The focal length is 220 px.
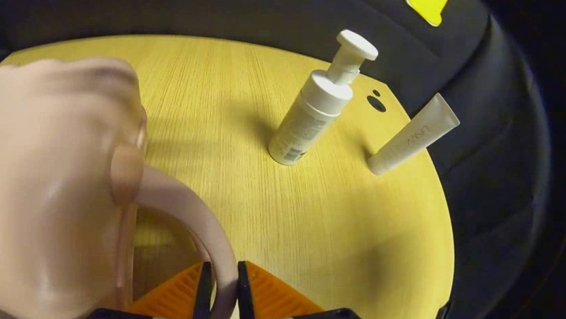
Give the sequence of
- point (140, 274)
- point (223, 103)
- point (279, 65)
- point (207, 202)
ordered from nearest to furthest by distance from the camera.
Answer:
1. point (140, 274)
2. point (207, 202)
3. point (223, 103)
4. point (279, 65)

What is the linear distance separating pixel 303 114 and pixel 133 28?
1.384ft

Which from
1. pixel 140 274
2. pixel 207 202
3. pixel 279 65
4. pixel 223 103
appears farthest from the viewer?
pixel 279 65

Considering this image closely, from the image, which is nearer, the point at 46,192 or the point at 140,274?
the point at 46,192

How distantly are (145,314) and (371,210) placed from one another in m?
0.308

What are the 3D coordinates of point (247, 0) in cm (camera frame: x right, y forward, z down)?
(-4.0, 30.1, -33.2)

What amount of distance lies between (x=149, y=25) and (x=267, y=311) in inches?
20.62

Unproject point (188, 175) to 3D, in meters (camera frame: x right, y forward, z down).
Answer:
(-0.102, 0.224, 0.020)

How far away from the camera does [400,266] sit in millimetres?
270

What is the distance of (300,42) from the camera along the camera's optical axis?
432 millimetres

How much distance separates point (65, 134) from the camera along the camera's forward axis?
62mm

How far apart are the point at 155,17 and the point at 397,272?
2.165 feet

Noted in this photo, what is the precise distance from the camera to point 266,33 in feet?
1.307

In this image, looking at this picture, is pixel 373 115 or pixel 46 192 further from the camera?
pixel 373 115

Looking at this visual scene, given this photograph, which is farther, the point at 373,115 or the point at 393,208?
the point at 373,115

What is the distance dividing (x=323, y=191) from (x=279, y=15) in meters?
0.375

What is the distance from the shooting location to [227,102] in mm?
305

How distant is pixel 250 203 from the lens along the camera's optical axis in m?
0.236

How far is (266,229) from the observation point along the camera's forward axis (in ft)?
0.745

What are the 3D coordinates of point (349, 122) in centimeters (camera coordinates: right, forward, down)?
(12.6, 39.5, -7.6)

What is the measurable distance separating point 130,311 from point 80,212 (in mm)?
55

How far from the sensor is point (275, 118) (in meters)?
0.323

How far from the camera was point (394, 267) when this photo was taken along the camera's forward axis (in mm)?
264
